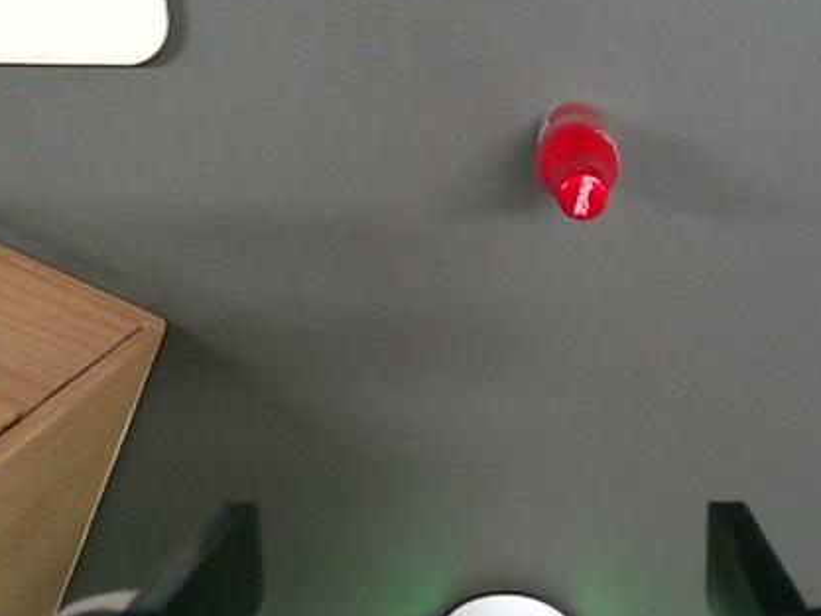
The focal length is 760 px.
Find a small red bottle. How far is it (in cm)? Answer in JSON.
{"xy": [577, 160], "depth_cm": 43.4}
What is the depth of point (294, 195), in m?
0.607
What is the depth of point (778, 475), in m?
0.685
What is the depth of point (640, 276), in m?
0.624
